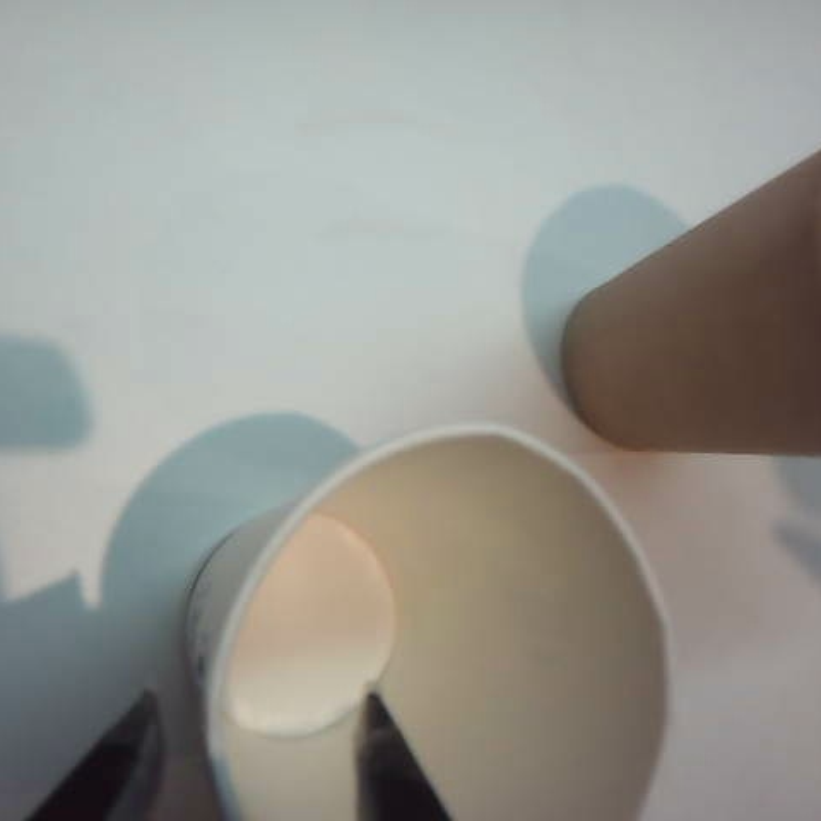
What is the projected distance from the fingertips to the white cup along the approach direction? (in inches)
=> 2.6 in
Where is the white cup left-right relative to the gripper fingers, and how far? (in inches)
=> 1.4 in right
